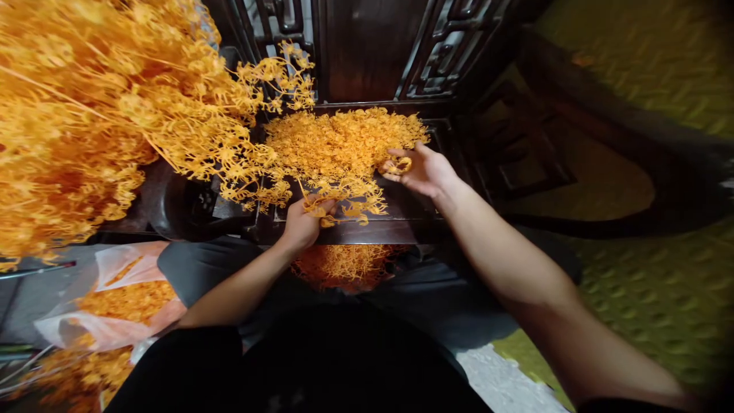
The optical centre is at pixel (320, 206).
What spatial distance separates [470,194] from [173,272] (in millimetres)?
530

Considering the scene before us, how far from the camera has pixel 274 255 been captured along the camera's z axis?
10.87 inches

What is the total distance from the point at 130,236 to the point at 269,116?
0.631 meters

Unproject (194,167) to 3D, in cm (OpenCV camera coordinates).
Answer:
(-13.1, -5.4, 18.6)

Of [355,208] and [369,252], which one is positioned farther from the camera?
[369,252]

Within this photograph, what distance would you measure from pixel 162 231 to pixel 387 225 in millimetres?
410

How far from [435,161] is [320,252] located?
452 mm

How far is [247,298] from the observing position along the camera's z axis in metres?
0.274

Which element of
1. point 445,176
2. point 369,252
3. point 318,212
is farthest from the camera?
point 369,252

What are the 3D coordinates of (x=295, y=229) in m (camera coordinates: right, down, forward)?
(-0.039, 0.045, 0.276)

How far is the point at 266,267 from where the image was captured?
27.5 cm

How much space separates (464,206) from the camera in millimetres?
278

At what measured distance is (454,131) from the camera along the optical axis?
1.681 feet

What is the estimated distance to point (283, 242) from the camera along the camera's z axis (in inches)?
10.91

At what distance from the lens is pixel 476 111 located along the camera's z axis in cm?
44.7

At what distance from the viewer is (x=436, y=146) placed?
1.730 ft

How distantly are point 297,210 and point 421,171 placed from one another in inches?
9.47

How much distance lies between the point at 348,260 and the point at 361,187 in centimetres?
36.7

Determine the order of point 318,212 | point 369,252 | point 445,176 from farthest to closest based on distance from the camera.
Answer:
1. point 369,252
2. point 445,176
3. point 318,212

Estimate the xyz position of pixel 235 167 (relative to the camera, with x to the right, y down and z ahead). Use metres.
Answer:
(-0.091, -0.055, 0.192)

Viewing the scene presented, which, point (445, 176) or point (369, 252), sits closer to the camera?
point (445, 176)

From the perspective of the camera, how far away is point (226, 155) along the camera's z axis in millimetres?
186
